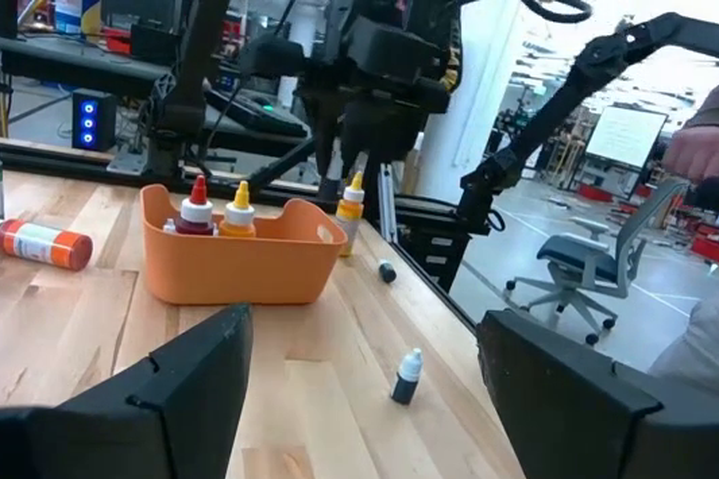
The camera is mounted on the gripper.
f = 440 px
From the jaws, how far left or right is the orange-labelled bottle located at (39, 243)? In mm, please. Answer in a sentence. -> Lining my fingers up with the orange-labelled bottle located at (39, 243) takes a sideways move of 298 mm left.
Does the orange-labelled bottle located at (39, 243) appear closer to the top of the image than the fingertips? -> Yes.
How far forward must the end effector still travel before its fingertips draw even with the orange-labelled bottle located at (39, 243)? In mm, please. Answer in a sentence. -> The forward distance from the fingertips along the gripper's axis to the orange-labelled bottle located at (39, 243) is 304 mm.
